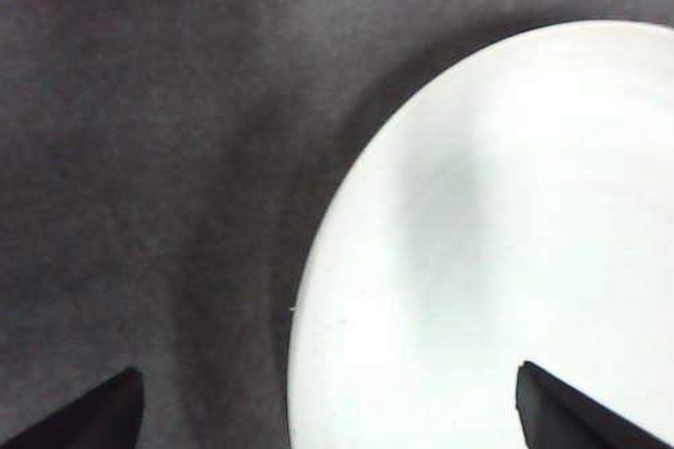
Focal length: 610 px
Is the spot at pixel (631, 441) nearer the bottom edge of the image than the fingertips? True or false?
true
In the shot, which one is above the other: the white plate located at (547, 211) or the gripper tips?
the white plate located at (547, 211)
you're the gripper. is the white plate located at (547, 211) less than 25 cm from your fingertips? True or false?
true
